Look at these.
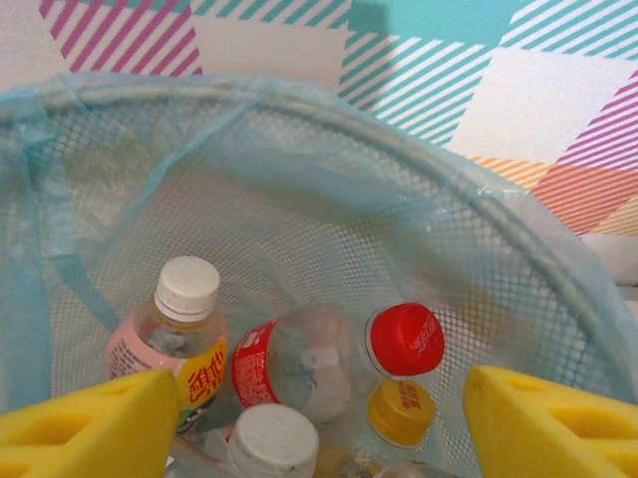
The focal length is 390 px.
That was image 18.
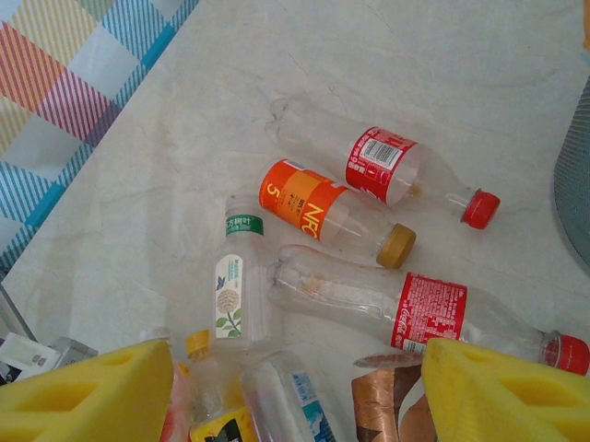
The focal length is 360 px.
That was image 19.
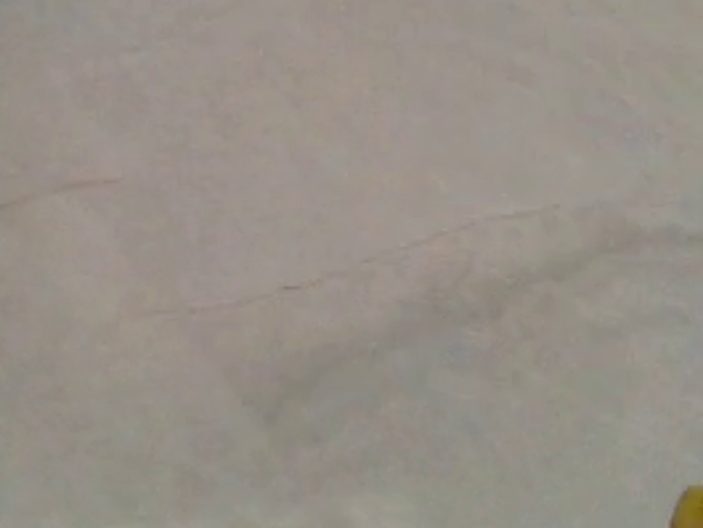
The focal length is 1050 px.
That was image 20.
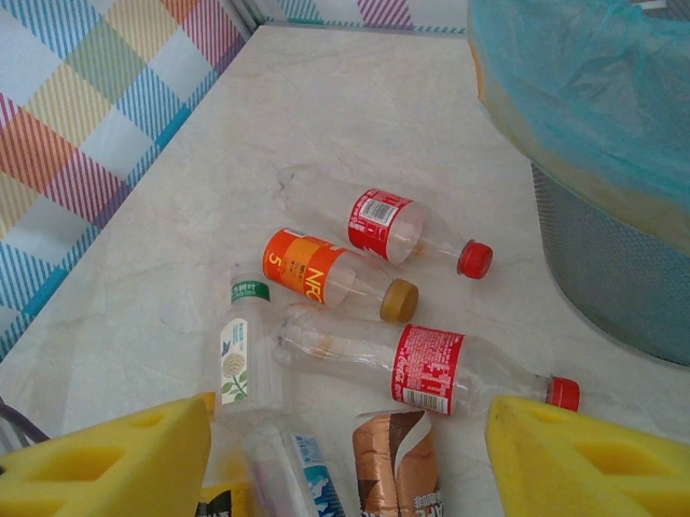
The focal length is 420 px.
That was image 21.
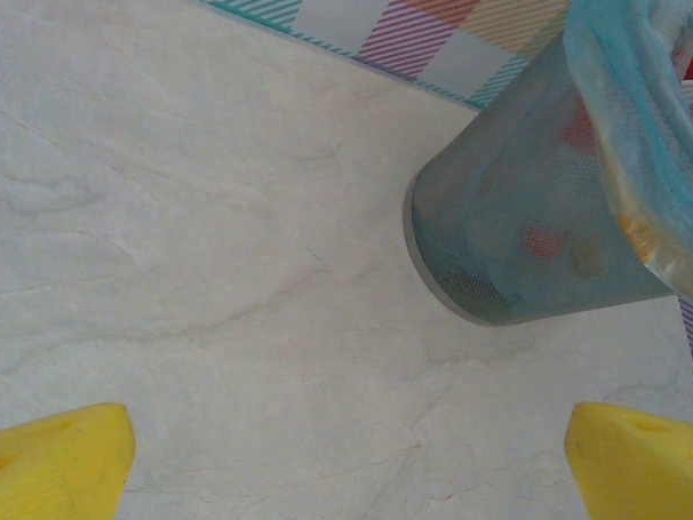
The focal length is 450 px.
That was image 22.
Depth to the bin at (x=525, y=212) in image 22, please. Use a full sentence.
The scene depth at the bin at (x=525, y=212) in image 22 is 34.7cm.
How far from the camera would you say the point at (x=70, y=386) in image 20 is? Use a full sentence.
Seen from the camera, the point at (x=70, y=386) in image 20 lies at a depth of 19.1cm.
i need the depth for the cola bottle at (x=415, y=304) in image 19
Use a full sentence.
Relative to the camera, the cola bottle at (x=415, y=304) in image 19 sits at a depth of 27.1cm.
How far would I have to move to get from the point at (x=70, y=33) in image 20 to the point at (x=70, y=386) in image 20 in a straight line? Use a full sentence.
From the point at (x=70, y=33) in image 20 to the point at (x=70, y=386) in image 20 it is 8.7cm.
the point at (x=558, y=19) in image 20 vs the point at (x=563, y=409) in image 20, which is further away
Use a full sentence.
Between the point at (x=558, y=19) in image 20 and the point at (x=563, y=409) in image 20, the greater distance from the camera belongs to the point at (x=558, y=19) in image 20.
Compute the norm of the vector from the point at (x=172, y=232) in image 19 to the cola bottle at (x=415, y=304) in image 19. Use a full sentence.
distance from the point at (x=172, y=232) in image 19 to the cola bottle at (x=415, y=304) in image 19 is roughly 31.6cm
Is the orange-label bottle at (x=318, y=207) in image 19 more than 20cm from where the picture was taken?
yep
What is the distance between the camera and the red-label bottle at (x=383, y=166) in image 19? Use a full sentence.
The depth of the red-label bottle at (x=383, y=166) in image 19 is 31.4cm.
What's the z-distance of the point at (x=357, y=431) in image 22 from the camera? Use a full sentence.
The range from the camera to the point at (x=357, y=431) in image 22 is 39.5cm.
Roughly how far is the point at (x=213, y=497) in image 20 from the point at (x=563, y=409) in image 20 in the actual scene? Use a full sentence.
The Euclidean distance from the point at (x=213, y=497) in image 20 to the point at (x=563, y=409) in image 20 measures 6.7cm.
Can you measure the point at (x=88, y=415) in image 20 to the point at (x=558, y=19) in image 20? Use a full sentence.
The actual distance between the point at (x=88, y=415) in image 20 and the point at (x=558, y=19) in image 20 is close to 14.5cm.
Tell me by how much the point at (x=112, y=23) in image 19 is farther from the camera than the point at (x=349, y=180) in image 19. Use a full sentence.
With the point at (x=349, y=180) in image 19 set to zero depth, the point at (x=112, y=23) in image 19 sits at 23.7cm.
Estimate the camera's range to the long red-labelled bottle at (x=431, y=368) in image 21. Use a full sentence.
The distance from the camera to the long red-labelled bottle at (x=431, y=368) in image 21 is 31.1cm.
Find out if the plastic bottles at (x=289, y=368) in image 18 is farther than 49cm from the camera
nope
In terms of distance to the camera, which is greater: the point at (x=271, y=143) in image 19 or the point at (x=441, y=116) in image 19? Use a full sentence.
Looking at the point at (x=271, y=143) in image 19 and the point at (x=441, y=116) in image 19, the one further back is the point at (x=271, y=143) in image 19.
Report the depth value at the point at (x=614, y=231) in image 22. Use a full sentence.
The point at (x=614, y=231) in image 22 lies at roughly 29.7cm from the camera.
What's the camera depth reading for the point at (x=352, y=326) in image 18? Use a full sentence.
The estimated depth of the point at (x=352, y=326) in image 18 from the camera is 21.1cm.
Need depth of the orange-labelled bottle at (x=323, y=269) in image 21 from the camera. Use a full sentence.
The z-distance from the camera to the orange-labelled bottle at (x=323, y=269) in image 21 is 38.5cm.
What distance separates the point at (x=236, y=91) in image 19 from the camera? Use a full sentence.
Looking through the camera, the point at (x=236, y=91) in image 19 is about 50.2cm away.
